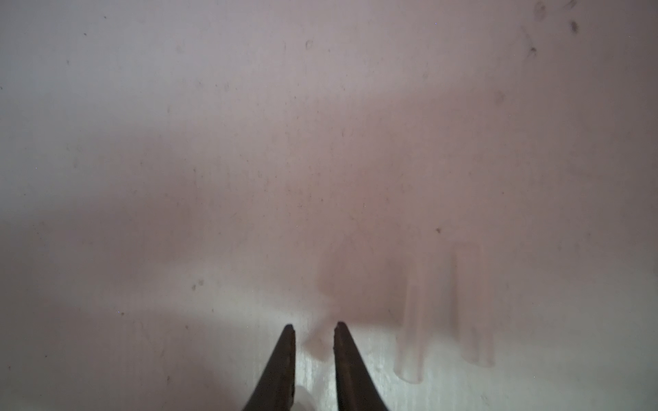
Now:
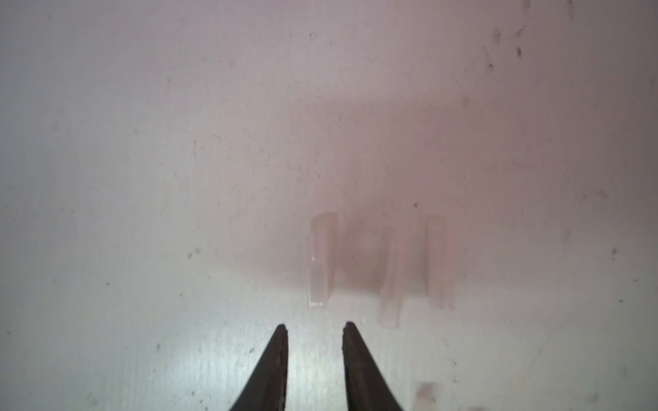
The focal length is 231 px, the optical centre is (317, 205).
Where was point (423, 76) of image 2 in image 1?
[442, 74]
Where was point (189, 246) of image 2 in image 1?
[192, 278]
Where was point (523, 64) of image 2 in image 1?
[582, 42]
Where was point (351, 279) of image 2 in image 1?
[363, 318]
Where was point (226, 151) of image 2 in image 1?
[225, 178]
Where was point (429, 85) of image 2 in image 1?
[450, 84]
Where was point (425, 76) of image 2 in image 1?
[444, 73]
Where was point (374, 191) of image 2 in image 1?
[387, 216]
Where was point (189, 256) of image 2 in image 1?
[193, 288]
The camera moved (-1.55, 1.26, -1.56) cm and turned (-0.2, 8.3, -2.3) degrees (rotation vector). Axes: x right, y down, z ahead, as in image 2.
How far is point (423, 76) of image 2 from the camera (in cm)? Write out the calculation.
In image 1: (442, 74)
Lens distortion: small, but non-square pixels can throw off triangulation
Estimated depth ≈ 13.0 cm
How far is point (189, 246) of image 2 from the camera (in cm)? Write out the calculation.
In image 1: (192, 278)
Lens distortion: small
Corrected for the turn = (192, 278) rotated by (0.2, -8.3, 2.3) degrees = (142, 278)
Disparity in x = 142 - 189 = -47 px
Pixels from centre = 142 - 317 = -175 px
Depth = (focal length * move right - pixels from centre * move ahead) / disparity = (231 * (-1.55) - (-175) * (-1.56)) / (-47) = (-358.05 - 273) / (-47) = -631.05 / (-47) = 13.4 cm
